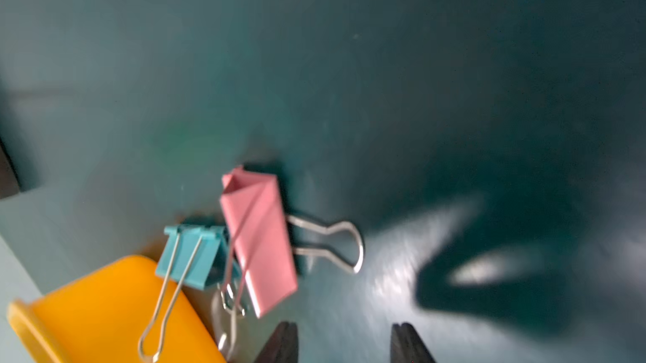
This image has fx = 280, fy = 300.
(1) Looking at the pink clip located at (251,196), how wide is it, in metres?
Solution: 0.021 metres
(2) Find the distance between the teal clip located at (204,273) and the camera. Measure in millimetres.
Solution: 139 millimetres
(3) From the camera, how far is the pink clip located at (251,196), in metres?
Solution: 0.107 metres
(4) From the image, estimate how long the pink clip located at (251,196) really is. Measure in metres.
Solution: 0.056 metres
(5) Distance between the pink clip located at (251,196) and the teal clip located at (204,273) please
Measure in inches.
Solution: 2.3 inches
